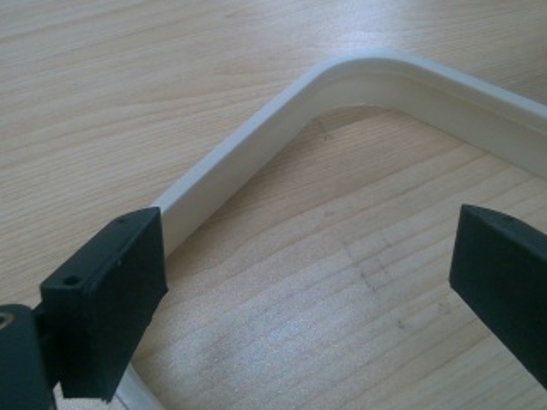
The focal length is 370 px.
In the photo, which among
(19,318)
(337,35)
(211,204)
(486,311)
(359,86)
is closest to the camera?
(19,318)

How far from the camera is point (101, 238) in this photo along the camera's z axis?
7.9 centimetres

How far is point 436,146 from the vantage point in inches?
7.13

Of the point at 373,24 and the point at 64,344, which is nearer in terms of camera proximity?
the point at 64,344

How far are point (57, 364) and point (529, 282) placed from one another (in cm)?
8.9

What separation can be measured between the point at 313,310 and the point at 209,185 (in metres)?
0.06

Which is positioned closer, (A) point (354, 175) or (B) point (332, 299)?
(B) point (332, 299)

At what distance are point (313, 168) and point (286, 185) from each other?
1.6 cm

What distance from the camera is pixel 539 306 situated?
0.228 ft

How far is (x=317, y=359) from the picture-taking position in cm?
13.0

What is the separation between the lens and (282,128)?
174mm

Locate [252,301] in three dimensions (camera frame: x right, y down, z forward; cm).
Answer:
(-0.8, 3.7, 14.2)

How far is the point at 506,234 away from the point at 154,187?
14.3 centimetres

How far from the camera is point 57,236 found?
0.527 ft

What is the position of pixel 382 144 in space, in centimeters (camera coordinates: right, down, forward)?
(5.3, -3.0, 18.3)

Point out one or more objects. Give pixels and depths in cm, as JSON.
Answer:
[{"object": "white handle", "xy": [385, 87], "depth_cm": 18.4}]

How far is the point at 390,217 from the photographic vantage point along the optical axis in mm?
160

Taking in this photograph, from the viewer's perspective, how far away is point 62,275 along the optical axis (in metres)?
0.07
